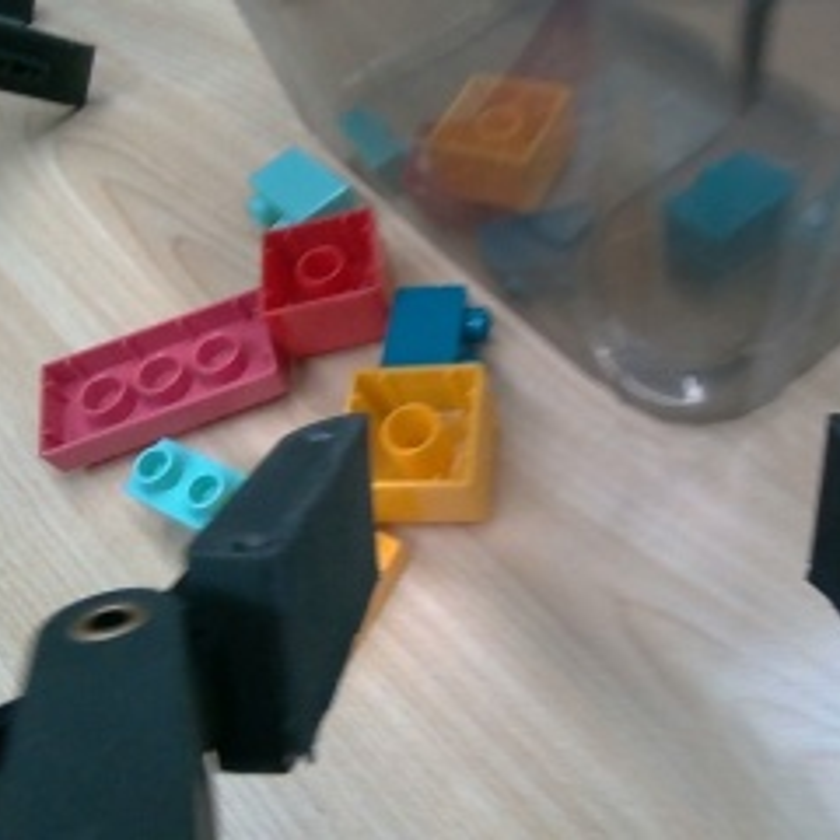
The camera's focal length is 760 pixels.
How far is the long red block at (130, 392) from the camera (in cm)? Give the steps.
Physical size ~ 6.3 cm
Endpoints: (41, 424), (272, 342)
Size in pixels = sqrt((272 - 41)**2 + (424 - 342)**2) = 245 px
Distance from the camera = focal length * physical size / size in pixels = 760 * 6.3 / 245 = 19.5 cm
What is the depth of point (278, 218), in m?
0.233
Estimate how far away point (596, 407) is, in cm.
19.2
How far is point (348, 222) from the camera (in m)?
0.209
